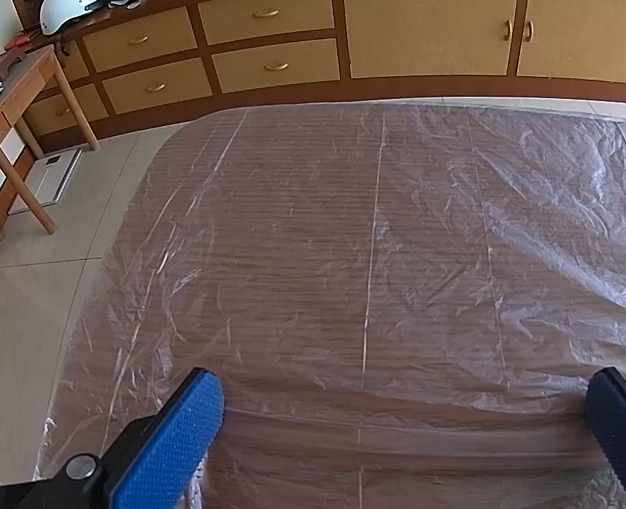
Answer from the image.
What's the depth to point column 77, row 12? No need to be exact.
Answer:
Maybe 125 centimetres.
Point to the long wooden cabinet.
Answer:
column 427, row 28
Can the camera see the plastic-covered wooden table right now?
Answer:
Yes
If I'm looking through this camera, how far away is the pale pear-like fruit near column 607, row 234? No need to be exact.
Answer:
I don't see any pale pear-like fruit in this image.
How far is point column 421, row 146 from where the picture was taken? No need to be exact.
Answer:
Roughly 16 centimetres.
